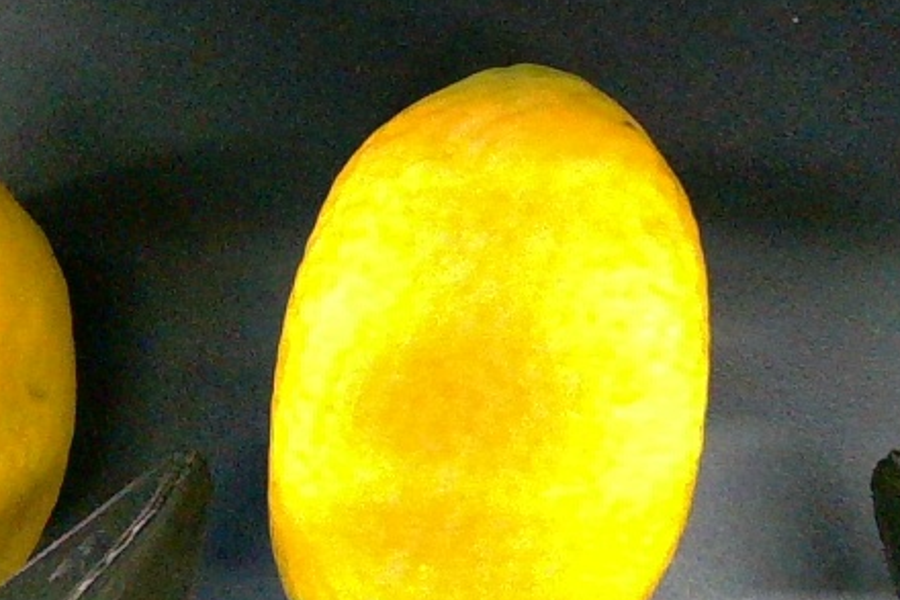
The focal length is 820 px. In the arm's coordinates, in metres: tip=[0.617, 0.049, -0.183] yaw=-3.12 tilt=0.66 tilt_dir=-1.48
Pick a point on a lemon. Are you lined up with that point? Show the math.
Lemon: at (489, 390)
Where the gripper would land, going straight down: (532, 479)
Gap right in the image: about -0.006 m
Gap up in the image: about 0.010 m
Image right, in the arm's axes = (cos(yaw), sin(yaw)) = (cos(-3.12), sin(-3.12)) = (-1.000, -0.022)
Image up, in the arm's axes = (-sin(yaw), cos(yaw)) = (0.022, -1.000)
Move = gap right * image right + gap up * image up = -0.006 * (-1.000, -0.022) + 0.010 * (0.022, -1.000) = (0.006, -0.010) m
New position = tip + move = (0.617, 0.049) + (0.006, -0.010) = (0.623, 0.039) m
Length of the move = sqrt(0.006^2 + (-0.010)^2) = 0.012 m
Lined up (within 0.02 m)? 0.012 < 0.02, so yes
